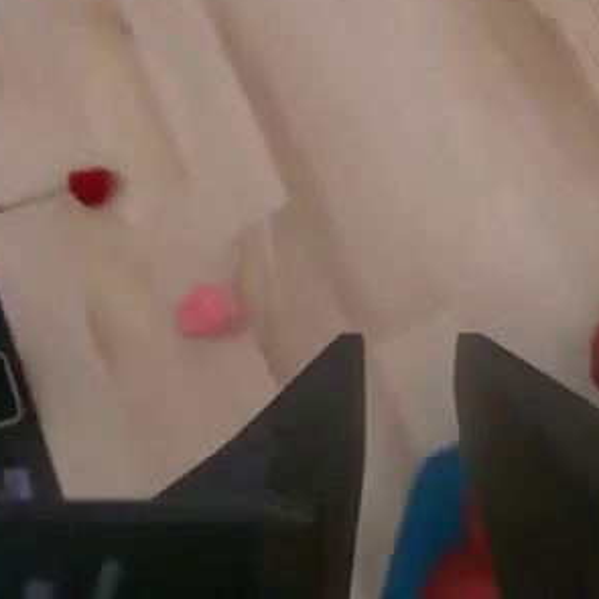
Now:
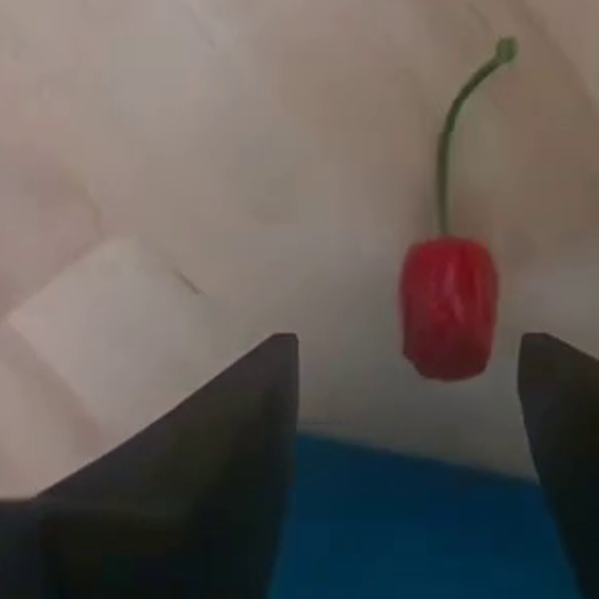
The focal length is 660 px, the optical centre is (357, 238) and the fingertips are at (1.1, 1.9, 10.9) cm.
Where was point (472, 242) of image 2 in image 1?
out of view
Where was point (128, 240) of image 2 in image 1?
[453, 311]
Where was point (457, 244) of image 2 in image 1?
out of view
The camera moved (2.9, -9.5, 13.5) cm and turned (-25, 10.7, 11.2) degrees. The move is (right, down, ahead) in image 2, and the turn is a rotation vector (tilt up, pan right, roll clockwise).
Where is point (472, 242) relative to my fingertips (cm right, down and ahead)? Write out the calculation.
In image 1: out of view, so can't triangulate
Depth ≈ 11.4 cm
Right of the camera = (x - centre x) * depth / focal length = (472 - 357) * 11.4 / 660 = 2.0 cm
Down from the camera = (y - centre y) * depth / focal length = (242 - 238) * 11.4 / 660 = 0.1 cm
Offset = (right, down, depth) - fingertips = (2.0, 0.1, 11.4) - (1.1, 1.9, 10.9) = (0.9, -1.8, 0.5) cm
Between the fingers? maybe
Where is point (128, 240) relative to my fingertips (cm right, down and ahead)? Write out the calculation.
In image 1: (453, 311)
Lens distortion: small
Corrected for the turn = (453, 311) rotated by (25, -10.7, -11.2) degrees = (313, 8)
Shift in y = 8 - 240 = -232 px
Pixels from centre = 8 - 238 = -230 px
Depth = (focal length * move down - pixels from centre * move ahead) / shift = (660 * (-9.5) - (-230) * 13.5) / (-232) = (-6270 - (-3105)) / (-232) = -3165 / (-232) = 13.6 cm
Right of the camera = (x - centre x) * depth / focal length = (128 - 357) * 13.6 / 660 = -4.7 cm
Down from the camera = (y - centre y) * depth / focal length = (240 - 238) * 13.6 / 660 = 0.0 cm
Offset = (right, down, depth) - fingertips = (-4.7, 0.0, 13.6) - (1.1, 1.9, 10.9) = (-5.8, -1.9, 2.7) cm
Between the fingers? no
